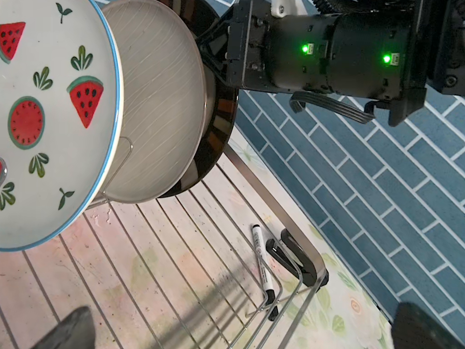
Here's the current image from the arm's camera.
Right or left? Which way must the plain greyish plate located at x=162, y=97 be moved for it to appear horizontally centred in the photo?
right

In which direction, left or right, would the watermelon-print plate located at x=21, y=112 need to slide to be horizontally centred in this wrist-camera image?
right

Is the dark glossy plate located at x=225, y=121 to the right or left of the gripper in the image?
left

